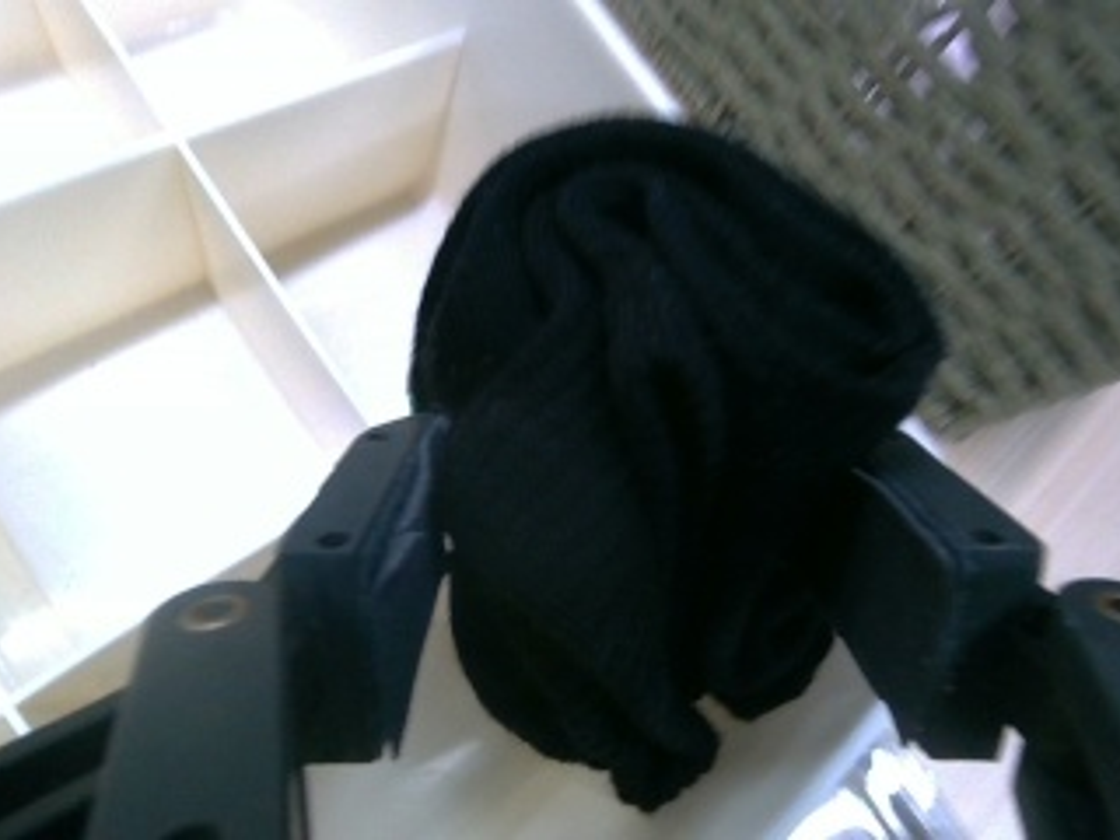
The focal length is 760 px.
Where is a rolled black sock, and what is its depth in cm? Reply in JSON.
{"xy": [670, 435], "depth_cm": 7.9}
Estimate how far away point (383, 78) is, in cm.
13.9
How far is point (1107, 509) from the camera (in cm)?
23.1
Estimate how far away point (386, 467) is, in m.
0.082
